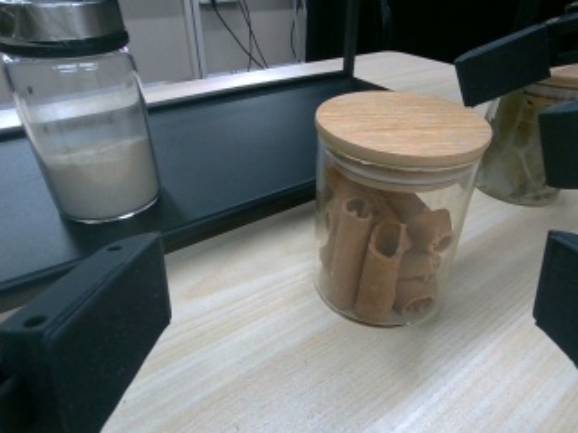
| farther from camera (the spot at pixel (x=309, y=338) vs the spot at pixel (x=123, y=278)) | the spot at pixel (x=309, y=338) |
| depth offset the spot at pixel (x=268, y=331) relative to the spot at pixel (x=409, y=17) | -1043 mm |
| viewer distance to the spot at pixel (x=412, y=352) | 146 mm |
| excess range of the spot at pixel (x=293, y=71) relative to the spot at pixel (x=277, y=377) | 390 mm |
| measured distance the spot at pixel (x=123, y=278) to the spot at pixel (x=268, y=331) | 92 mm |
